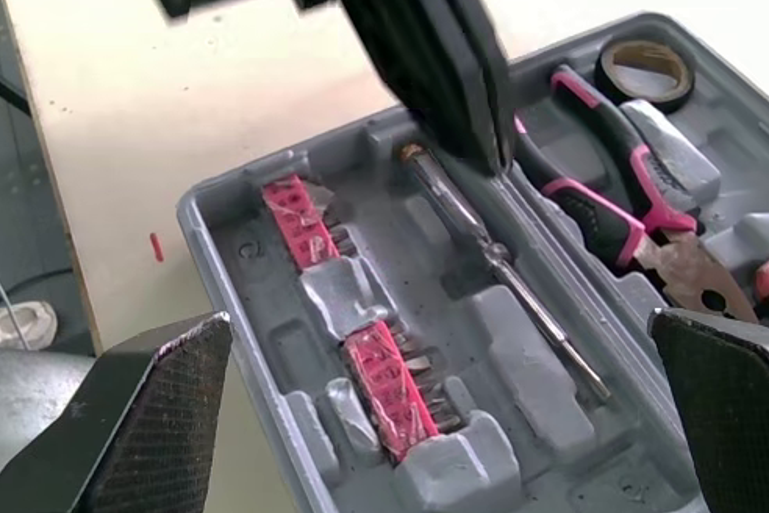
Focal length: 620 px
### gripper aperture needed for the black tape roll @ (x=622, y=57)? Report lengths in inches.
1.7 inches.

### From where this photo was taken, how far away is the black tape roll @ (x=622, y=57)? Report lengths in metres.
0.287 metres.

